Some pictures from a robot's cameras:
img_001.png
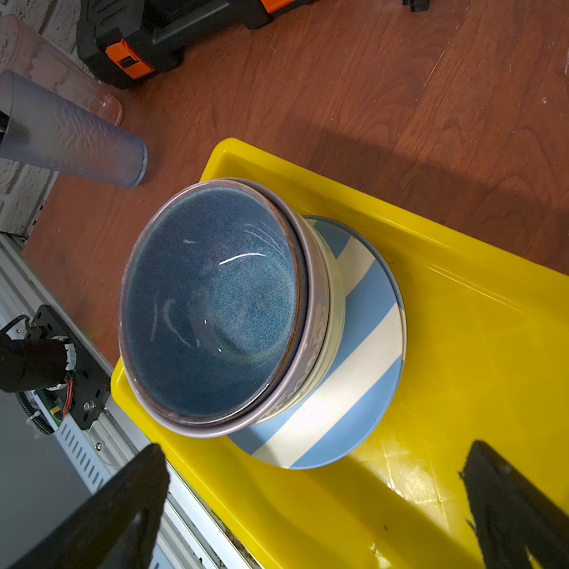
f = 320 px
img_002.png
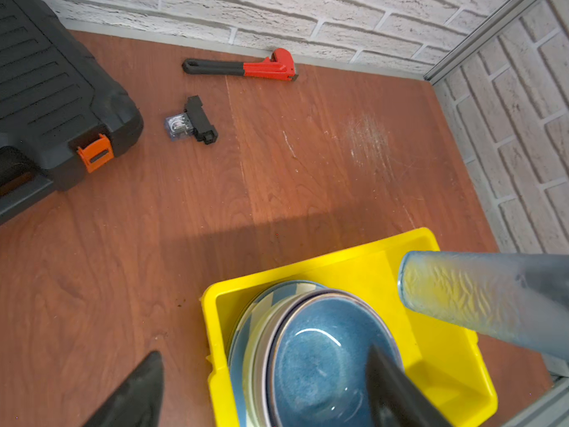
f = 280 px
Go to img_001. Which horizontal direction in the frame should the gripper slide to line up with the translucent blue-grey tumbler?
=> left
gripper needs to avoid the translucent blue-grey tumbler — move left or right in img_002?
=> left
